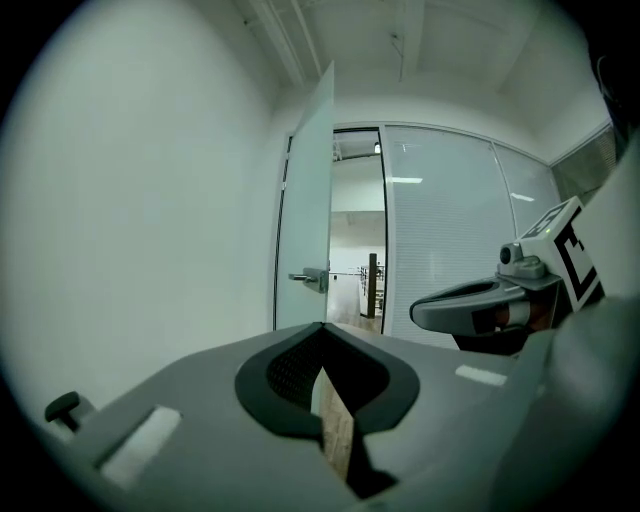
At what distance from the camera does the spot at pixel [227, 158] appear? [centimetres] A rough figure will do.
about 86 cm
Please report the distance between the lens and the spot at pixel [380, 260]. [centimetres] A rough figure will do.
about 105 cm
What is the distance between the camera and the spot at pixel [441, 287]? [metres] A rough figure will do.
about 0.88 m
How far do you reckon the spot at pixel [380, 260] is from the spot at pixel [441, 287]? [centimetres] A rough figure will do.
about 48 cm
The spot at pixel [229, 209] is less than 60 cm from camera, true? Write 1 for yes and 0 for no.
0
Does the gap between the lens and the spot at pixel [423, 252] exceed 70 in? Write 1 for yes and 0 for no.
0
